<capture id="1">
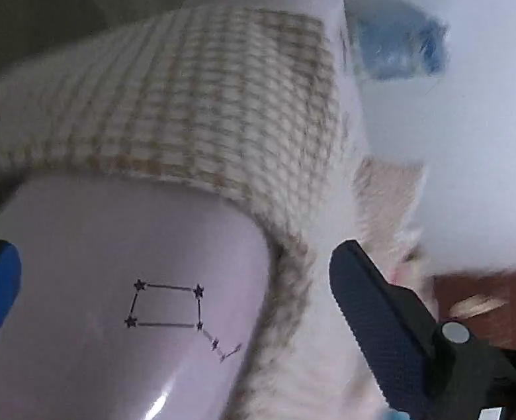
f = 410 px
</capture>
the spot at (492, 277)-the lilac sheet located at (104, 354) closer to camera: The lilac sheet located at (104, 354)
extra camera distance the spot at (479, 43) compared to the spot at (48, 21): 1047 mm
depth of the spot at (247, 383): 204 mm
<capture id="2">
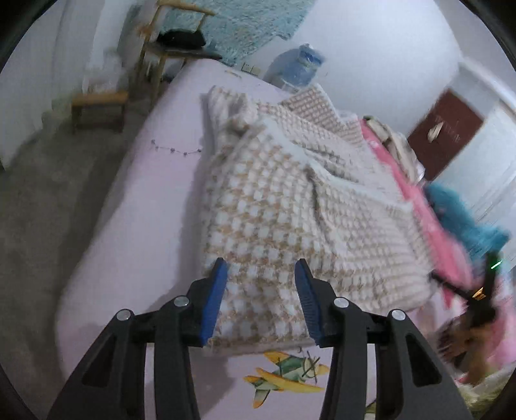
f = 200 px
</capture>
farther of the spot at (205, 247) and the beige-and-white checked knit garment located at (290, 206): The beige-and-white checked knit garment located at (290, 206)
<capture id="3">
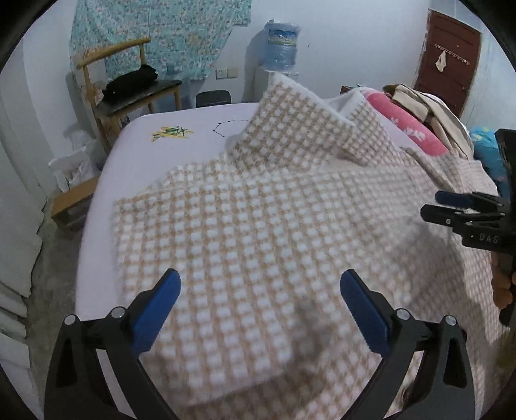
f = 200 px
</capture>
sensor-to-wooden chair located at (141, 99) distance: 623 mm
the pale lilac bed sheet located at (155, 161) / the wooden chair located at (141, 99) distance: 686 mm
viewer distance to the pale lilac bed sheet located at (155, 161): 226 mm
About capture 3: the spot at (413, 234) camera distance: 163 mm
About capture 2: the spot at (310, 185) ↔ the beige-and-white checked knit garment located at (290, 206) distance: 46 mm
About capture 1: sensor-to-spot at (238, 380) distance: 196 mm
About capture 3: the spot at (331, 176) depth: 198 mm
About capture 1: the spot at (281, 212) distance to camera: 219 mm
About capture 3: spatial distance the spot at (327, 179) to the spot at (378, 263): 99 mm
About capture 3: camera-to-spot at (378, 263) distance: 151 mm
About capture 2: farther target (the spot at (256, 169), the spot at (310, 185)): The spot at (310, 185)
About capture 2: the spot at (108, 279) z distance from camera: 96 mm
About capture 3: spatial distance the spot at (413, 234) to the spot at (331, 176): 112 mm
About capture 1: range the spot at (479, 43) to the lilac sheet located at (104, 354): 2030 mm
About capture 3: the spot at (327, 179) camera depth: 194 mm
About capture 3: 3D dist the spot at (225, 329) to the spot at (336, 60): 1971 mm
